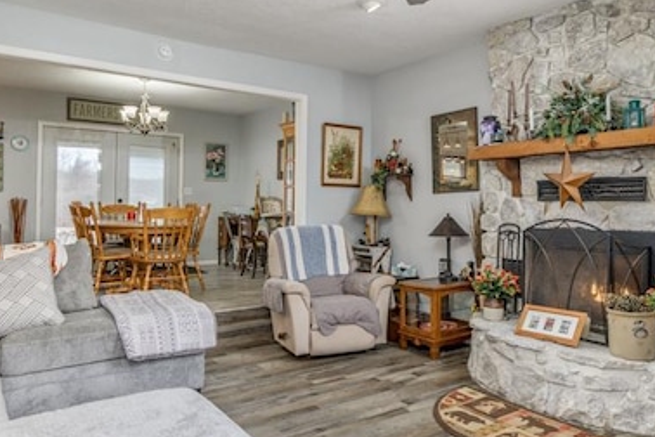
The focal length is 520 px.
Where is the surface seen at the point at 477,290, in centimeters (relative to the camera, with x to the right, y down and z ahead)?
(108, 51, 363)

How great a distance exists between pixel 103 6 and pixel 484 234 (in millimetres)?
3253

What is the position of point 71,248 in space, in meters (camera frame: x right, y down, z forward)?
(-1.64, 0.19, 3.50)

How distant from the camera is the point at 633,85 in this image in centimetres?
306

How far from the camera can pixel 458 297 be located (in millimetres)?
4462

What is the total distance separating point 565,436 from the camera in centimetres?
260

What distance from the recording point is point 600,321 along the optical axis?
127 inches

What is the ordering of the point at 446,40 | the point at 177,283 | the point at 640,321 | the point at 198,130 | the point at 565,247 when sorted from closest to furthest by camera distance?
the point at 640,321, the point at 565,247, the point at 446,40, the point at 177,283, the point at 198,130

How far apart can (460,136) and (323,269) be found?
1667 millimetres

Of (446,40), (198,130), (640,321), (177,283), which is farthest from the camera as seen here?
(198,130)

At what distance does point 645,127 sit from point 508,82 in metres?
1.17

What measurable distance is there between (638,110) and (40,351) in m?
3.56

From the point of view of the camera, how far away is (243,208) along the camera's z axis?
855cm

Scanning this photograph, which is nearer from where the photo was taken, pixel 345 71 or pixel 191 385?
pixel 191 385

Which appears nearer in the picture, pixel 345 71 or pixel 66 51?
pixel 66 51

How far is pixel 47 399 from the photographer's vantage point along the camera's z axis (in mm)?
2782

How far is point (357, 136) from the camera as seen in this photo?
5.34 m

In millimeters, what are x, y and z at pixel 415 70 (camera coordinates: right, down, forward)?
(865, -1448, 4917)

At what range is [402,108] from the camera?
5.06 m

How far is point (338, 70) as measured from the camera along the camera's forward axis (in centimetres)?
521

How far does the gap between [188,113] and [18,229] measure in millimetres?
2730

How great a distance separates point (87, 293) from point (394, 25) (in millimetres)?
2822

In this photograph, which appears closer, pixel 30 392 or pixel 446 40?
pixel 30 392
